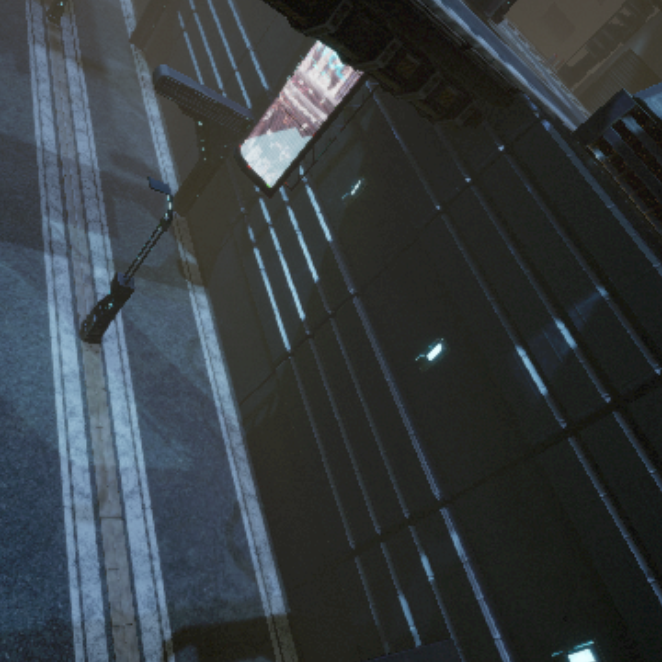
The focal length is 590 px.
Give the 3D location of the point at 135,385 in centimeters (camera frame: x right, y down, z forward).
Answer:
(-574, 161, 1676)

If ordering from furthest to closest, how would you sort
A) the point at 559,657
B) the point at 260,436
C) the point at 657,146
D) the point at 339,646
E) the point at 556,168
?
the point at 260,436 > the point at 339,646 > the point at 556,168 > the point at 657,146 > the point at 559,657

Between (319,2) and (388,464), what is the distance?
31.6 feet

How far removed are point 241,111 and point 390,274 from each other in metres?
9.53

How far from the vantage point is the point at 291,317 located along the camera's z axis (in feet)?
57.7

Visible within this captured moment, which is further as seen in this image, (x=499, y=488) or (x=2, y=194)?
(x=2, y=194)

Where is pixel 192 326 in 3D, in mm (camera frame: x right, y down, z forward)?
(-4807, -112, 19959)

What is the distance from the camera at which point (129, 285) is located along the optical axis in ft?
50.7

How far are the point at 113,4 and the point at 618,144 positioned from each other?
28806 mm

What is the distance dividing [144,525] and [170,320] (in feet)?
24.1

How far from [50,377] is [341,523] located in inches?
333

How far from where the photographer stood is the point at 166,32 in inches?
1138

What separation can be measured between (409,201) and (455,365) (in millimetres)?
4436

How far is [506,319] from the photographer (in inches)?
497

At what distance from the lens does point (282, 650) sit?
1465cm

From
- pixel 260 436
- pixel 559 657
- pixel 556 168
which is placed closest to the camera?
pixel 559 657

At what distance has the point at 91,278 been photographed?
18166mm

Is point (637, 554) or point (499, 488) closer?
point (637, 554)

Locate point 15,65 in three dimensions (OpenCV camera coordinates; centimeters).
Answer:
(-1202, -1001, 2235)

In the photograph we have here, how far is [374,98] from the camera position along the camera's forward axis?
16.8m

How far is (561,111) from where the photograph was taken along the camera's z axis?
15.2 meters

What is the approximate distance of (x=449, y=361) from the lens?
44.4 feet
